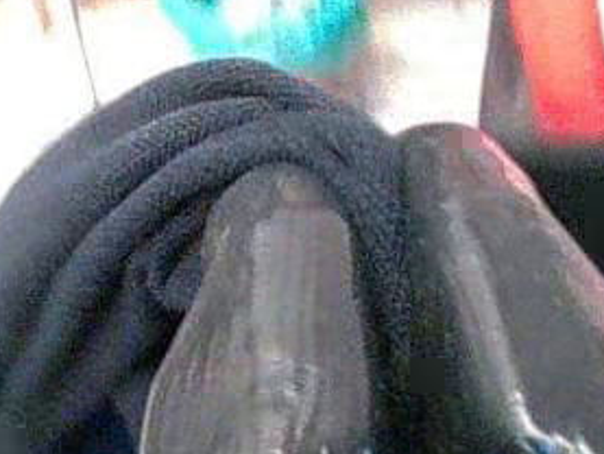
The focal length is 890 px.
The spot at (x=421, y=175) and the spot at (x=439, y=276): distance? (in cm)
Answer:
roughly 1.6cm
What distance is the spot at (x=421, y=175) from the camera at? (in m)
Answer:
The depth is 0.081m.
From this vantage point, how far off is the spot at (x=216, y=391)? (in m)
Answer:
Roughly 0.058m.
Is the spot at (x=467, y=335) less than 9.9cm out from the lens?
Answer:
yes
